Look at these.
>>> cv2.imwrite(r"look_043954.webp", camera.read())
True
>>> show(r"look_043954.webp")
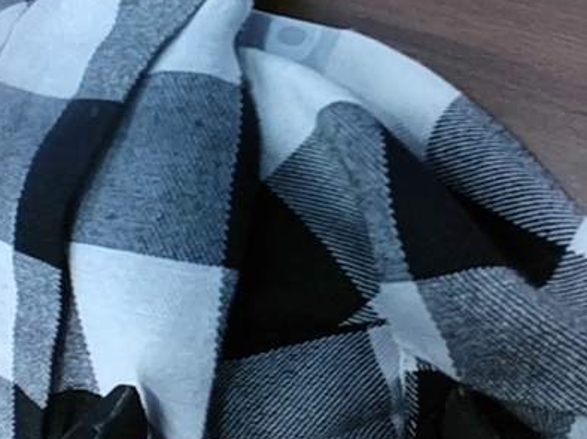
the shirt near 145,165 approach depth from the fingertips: 1.1 inches.
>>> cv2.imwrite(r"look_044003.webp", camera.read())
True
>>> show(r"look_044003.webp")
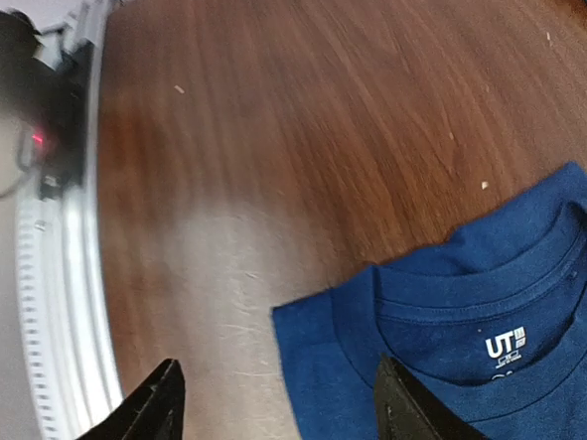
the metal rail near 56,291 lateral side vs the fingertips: Left.
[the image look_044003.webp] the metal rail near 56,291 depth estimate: 9.5 inches.
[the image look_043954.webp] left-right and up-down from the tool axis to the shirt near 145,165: Left: 1.2 inches, then up: 1.7 inches.
